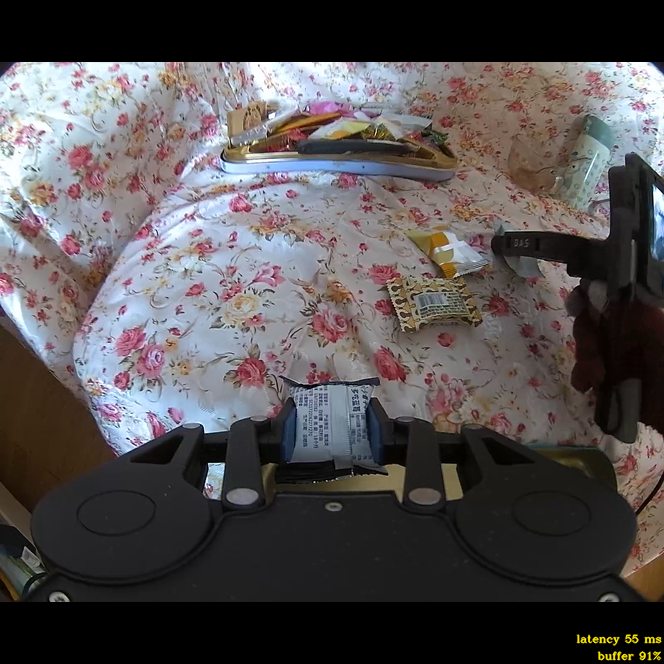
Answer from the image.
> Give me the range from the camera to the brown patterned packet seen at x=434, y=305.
0.22 m.
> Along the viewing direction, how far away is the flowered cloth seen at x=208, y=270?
0.25 m.
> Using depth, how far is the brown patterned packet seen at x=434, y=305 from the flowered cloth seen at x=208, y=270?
0.19 m.
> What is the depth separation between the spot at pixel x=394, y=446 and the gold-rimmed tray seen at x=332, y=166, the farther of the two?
0.23 m.
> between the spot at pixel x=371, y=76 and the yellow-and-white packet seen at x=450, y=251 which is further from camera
The spot at pixel x=371, y=76.
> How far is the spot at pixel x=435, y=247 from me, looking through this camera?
0.27 m.
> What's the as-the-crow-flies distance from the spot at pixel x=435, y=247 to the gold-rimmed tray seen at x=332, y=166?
0.16 m.
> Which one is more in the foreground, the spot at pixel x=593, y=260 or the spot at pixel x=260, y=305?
The spot at pixel x=593, y=260.
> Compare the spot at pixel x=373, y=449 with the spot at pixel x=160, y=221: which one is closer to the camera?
The spot at pixel x=373, y=449.
